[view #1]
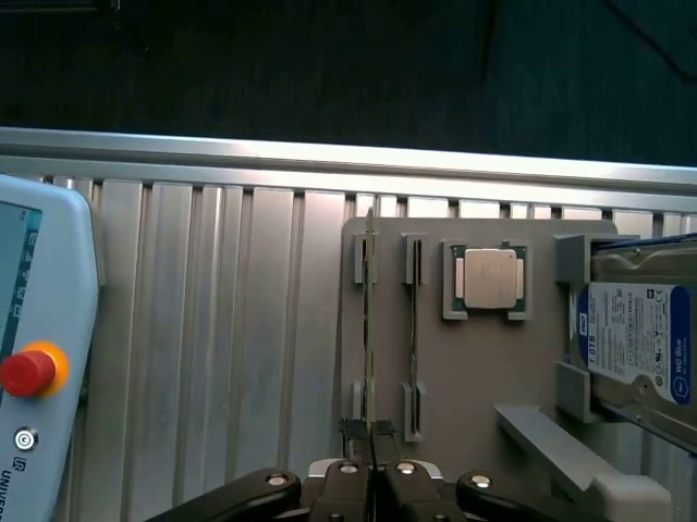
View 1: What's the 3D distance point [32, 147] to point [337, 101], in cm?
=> Close to 95.7 centimetres.
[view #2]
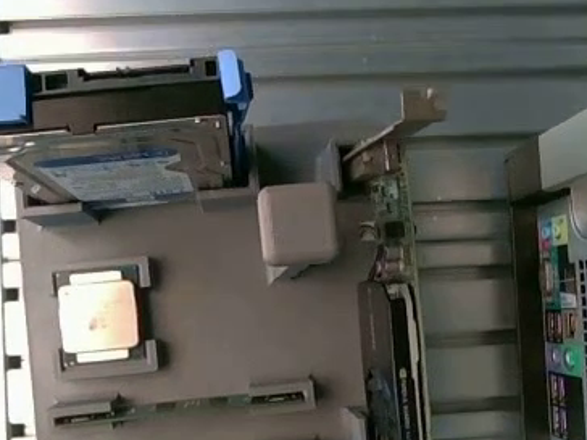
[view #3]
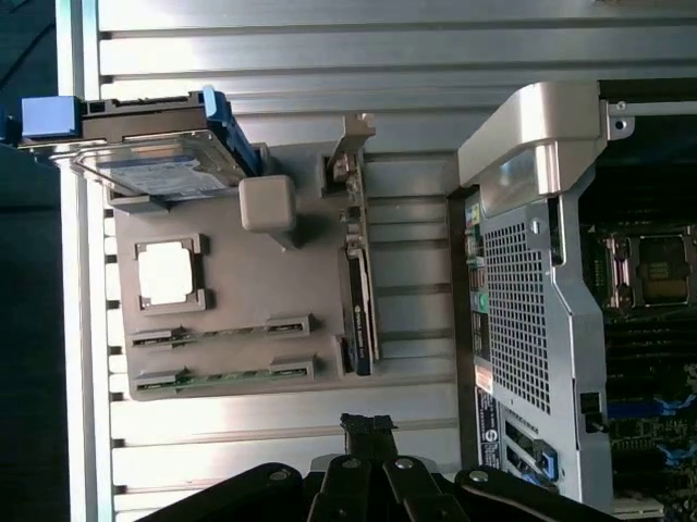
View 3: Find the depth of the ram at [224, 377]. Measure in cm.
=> 35.3 centimetres from the camera.
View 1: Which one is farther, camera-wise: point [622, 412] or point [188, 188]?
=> My answer is point [188, 188].
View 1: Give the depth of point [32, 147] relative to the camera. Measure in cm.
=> Roughly 33.4 centimetres.
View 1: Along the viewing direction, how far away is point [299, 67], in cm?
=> 119.4 centimetres.
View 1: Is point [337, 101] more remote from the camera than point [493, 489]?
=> yes
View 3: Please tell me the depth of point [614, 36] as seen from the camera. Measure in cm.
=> Point [614, 36] sits about 39.7 centimetres away.
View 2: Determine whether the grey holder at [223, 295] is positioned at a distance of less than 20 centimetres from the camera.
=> no
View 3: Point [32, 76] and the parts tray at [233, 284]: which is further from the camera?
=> Point [32, 76], it's more distant.
